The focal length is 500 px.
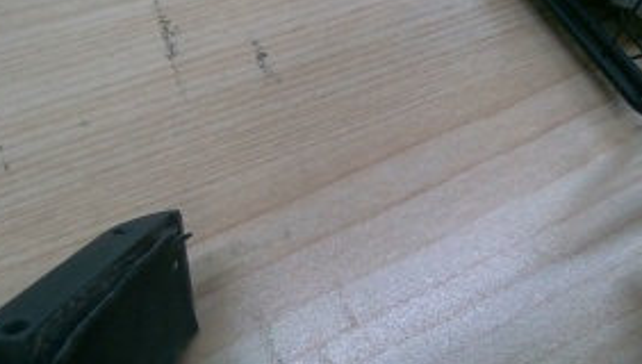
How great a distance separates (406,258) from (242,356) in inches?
1.48

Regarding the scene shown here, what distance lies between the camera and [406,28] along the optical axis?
0.433ft

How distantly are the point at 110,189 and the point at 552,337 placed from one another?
3.93 inches

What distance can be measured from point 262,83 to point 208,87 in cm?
1.4

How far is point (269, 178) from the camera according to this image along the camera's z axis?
0.11m

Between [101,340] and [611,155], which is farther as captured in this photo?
[611,155]

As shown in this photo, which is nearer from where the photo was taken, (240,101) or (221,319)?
(221,319)

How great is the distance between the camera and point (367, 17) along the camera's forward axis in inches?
5.33

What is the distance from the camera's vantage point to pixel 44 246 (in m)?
0.11

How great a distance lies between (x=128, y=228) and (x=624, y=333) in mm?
91

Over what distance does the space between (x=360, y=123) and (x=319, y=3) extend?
0.04 m

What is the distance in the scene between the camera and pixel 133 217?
0.373 feet

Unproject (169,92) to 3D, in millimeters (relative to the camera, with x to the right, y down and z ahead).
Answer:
(-37, -22, 129)

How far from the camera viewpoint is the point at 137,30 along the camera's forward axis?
141 millimetres

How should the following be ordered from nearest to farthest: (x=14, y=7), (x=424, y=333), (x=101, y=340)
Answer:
(x=101, y=340)
(x=424, y=333)
(x=14, y=7)

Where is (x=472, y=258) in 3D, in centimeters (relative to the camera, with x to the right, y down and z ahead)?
(3.2, 1.6, 10.0)

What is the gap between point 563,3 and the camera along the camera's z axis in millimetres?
123

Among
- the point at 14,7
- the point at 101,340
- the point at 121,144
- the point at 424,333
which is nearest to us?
the point at 101,340

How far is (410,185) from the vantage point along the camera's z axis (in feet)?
0.36

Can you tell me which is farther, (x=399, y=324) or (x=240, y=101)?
(x=240, y=101)

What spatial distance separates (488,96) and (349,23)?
0.04m

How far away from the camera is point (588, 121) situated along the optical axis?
0.367ft

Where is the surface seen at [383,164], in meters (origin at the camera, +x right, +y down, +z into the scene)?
(0.015, -0.004, 0.113)
